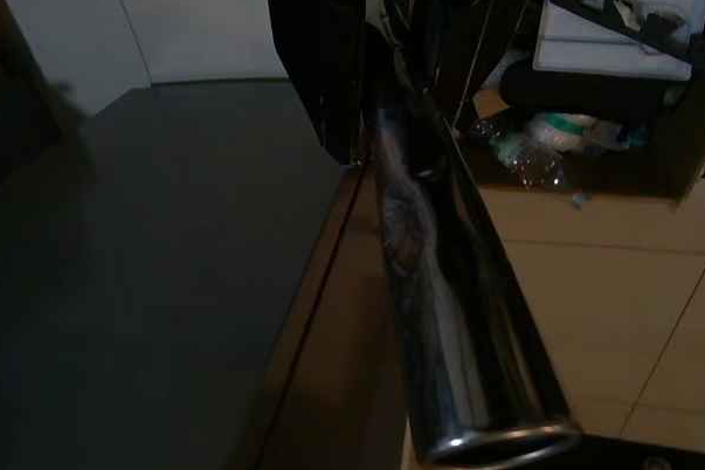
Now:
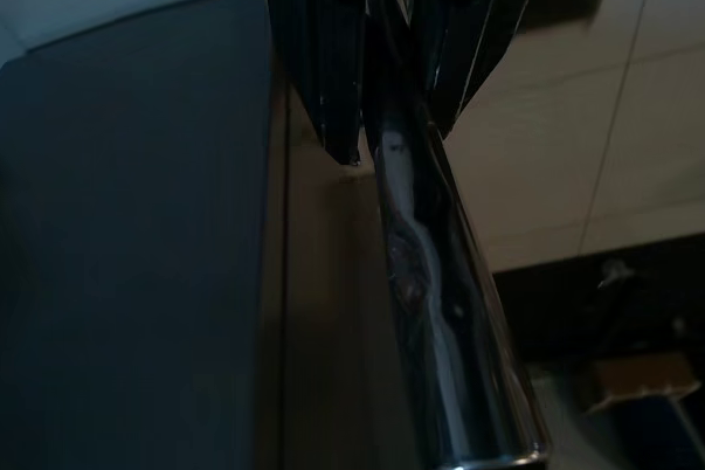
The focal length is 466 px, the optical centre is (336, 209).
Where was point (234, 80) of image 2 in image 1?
[311, 162]
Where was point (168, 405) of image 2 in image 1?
[135, 454]
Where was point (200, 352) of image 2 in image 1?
[184, 411]
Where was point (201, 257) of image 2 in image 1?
[221, 318]
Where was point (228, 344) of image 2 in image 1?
[212, 413]
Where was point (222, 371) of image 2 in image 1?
[197, 438]
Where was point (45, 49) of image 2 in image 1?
[166, 87]
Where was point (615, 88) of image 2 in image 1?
[694, 275]
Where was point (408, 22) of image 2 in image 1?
on the gripper
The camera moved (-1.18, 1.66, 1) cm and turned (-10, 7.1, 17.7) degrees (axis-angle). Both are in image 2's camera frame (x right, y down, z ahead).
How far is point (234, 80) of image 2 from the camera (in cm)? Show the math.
In image 1: (311, 162)
Lens distortion: small
Without the rotation = (311, 162) rotated by (10, -7.1, -17.7) degrees = (225, 97)
Parallax in y = 97 − 80 = 17 px
Pixels from centre = 97 − 209 = -112 px
Depth = (focal length × move down − pixels from centre × move ahead) ÷ parallax = (466 × 1.66 − (-112) × 1) ÷ 17 = (773.56 − (-112)) ÷ 17 = 885.56 ÷ 17 = 52.1 cm
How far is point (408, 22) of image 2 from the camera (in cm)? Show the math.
In image 1: it moves with the camera, so can't triangulate
Depth by eye ≈ 8.5 cm
